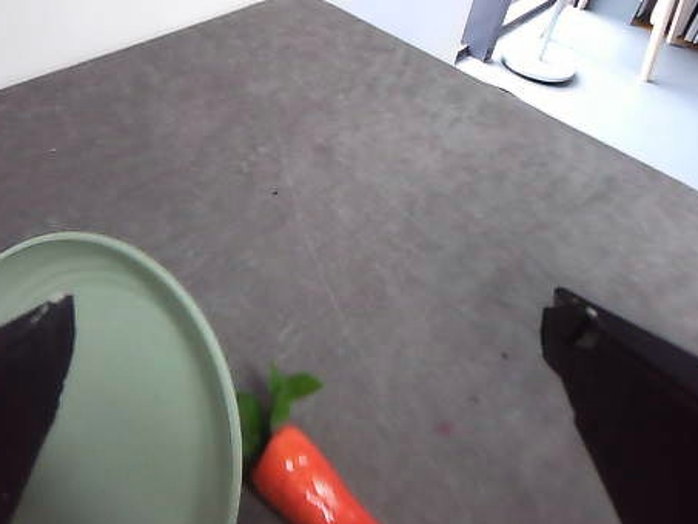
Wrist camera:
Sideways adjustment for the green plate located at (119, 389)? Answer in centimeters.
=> left: 9.9 cm
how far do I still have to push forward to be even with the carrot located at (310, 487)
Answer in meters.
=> 0.201 m
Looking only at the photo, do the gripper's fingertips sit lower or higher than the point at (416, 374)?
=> higher
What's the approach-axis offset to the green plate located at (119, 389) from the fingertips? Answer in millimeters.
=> 183 mm
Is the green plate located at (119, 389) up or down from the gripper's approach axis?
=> down
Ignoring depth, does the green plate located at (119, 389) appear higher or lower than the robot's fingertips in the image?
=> lower
